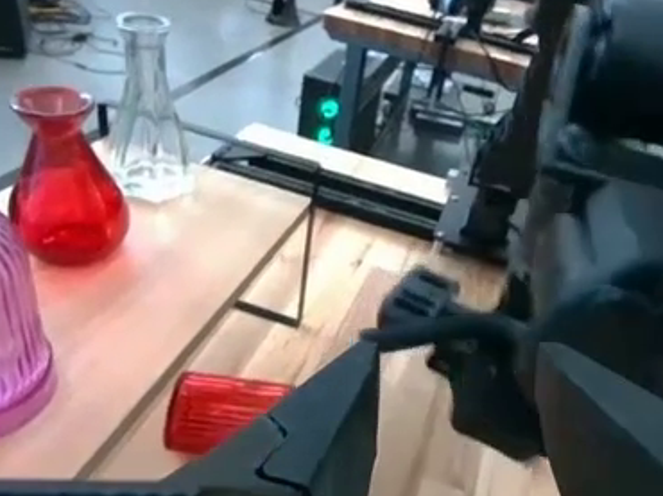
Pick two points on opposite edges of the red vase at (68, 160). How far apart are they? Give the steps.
Real size ≈ 10.8 cm
Endpoints: (68, 88), (68, 264)
Apparent size = 264 − 88 = 176 px
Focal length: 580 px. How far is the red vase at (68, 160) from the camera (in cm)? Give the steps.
Distance = focal length × real size ÷ apparent size = 580 × 10.8 ÷ 176 = 35.6 cm
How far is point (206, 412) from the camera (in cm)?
41.7
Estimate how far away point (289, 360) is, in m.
0.542
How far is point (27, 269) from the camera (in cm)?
26.1
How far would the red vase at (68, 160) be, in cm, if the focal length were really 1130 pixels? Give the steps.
Distance = focal length × real size ÷ apparent size = 1130 × 10.8 ÷ 176 = 69.3 cm
